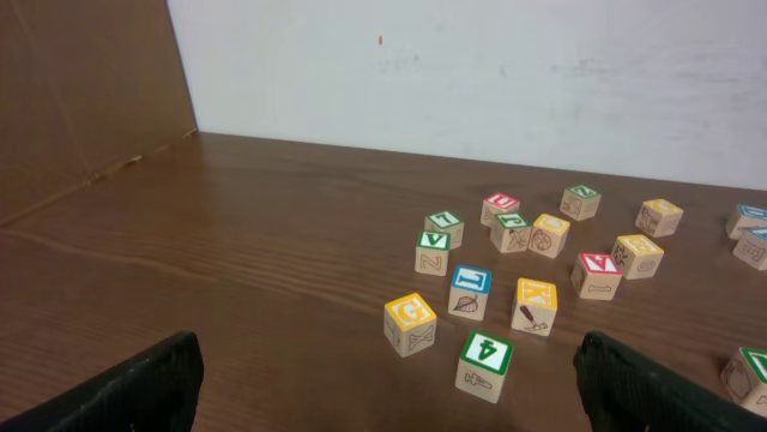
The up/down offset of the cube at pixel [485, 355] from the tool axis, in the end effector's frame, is 0.13 m down.
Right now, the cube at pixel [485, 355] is 0.19 m from the gripper tips.
